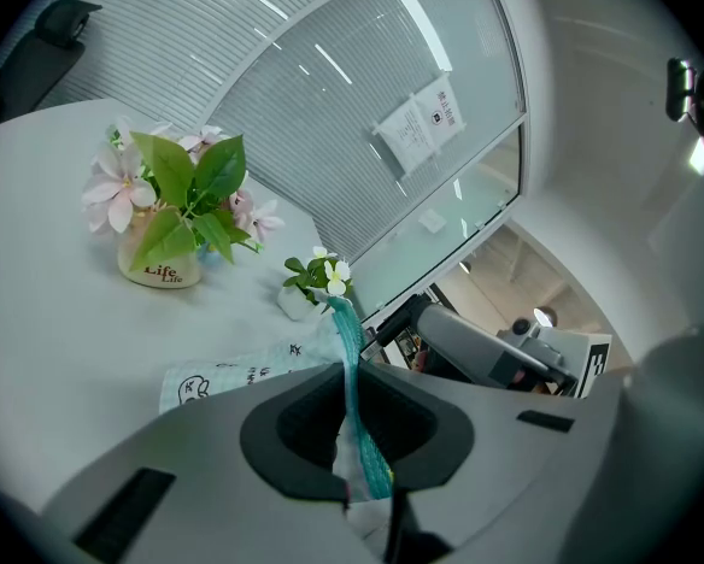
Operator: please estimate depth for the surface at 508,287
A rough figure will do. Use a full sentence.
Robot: Measured from the camera, the surface at 508,287 is 384 cm away.
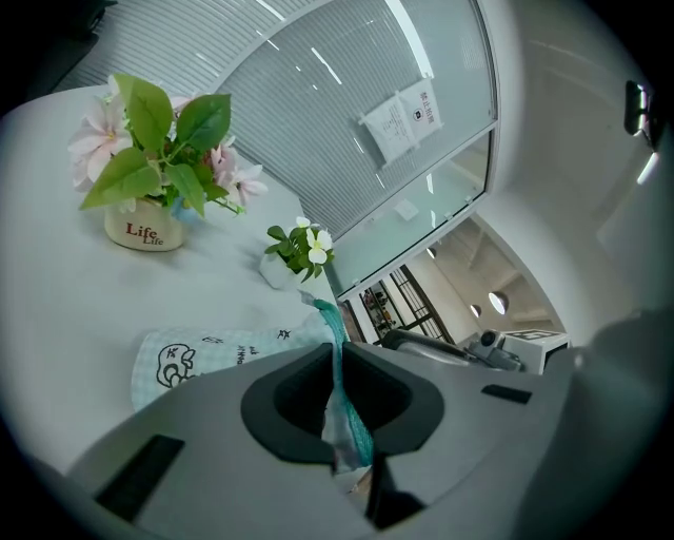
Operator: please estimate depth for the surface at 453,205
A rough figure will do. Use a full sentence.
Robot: Measured from the camera, the surface at 453,205 is 159 cm away.
